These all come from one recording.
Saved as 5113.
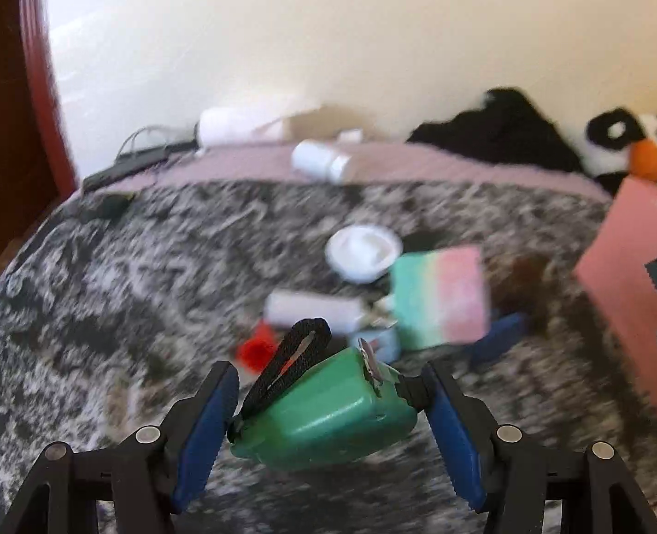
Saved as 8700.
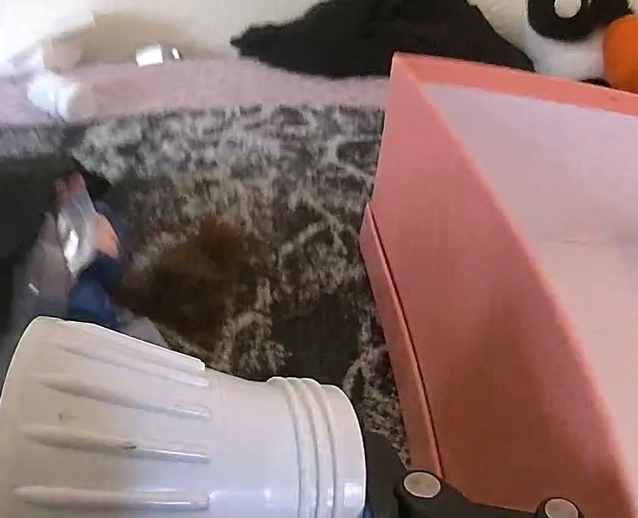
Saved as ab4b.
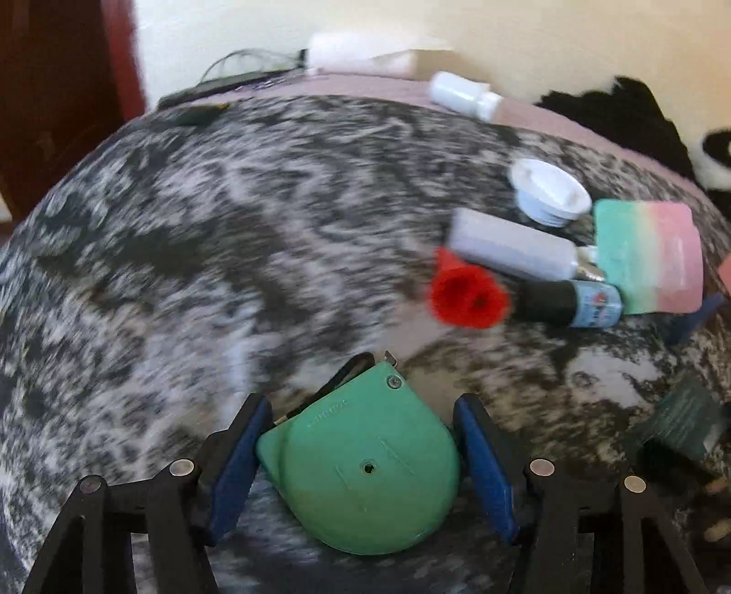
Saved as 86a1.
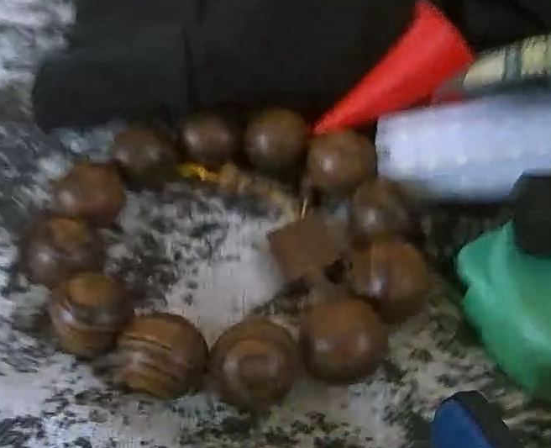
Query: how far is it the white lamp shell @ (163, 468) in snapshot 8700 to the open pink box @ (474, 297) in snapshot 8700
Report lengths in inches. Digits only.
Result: 5.4
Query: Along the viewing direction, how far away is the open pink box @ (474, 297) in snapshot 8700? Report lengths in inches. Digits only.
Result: 7.2
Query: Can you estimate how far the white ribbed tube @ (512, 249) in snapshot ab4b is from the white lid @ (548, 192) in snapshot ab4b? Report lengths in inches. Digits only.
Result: 3.0
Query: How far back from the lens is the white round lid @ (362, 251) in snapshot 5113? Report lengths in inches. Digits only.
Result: 10.6
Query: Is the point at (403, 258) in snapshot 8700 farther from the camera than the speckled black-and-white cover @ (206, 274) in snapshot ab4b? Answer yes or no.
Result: Yes.
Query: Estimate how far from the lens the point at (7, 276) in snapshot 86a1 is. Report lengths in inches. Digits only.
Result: 5.9
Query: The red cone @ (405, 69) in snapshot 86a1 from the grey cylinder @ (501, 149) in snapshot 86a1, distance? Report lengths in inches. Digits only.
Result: 1.5
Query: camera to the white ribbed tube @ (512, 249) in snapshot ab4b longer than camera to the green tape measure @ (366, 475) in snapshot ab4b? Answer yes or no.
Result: Yes.
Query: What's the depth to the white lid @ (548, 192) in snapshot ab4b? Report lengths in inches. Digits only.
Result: 6.6
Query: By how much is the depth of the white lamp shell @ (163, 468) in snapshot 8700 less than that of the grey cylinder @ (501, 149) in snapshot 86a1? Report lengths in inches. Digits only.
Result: 3.0
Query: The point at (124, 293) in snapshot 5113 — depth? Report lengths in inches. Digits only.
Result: 10.3
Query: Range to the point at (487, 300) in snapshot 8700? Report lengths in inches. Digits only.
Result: 6.8
